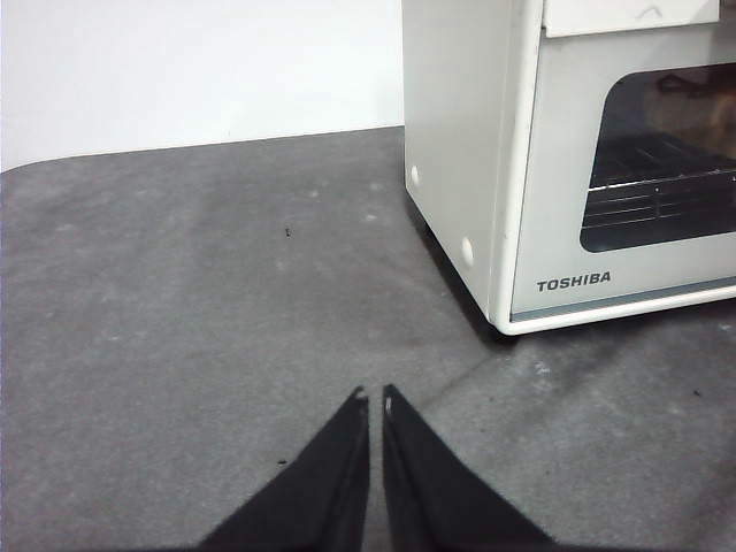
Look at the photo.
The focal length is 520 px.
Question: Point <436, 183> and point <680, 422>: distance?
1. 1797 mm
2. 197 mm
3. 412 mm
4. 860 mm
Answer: 2.

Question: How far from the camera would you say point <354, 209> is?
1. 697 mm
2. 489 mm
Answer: 2.

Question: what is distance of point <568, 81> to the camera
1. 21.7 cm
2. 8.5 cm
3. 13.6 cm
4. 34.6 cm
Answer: 1.

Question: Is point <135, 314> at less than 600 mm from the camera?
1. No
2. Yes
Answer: 2.

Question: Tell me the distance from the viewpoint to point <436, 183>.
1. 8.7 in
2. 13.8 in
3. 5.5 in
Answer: 2.

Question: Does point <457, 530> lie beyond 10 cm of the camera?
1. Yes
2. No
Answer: 2.

